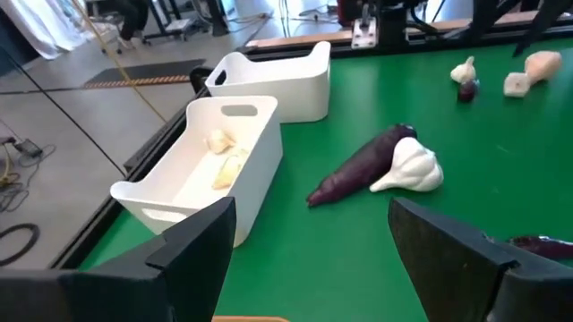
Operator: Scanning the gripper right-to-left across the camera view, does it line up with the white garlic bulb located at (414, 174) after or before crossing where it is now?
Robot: Before.
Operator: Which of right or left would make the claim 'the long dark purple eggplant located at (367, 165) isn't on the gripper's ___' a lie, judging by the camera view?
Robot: Right.
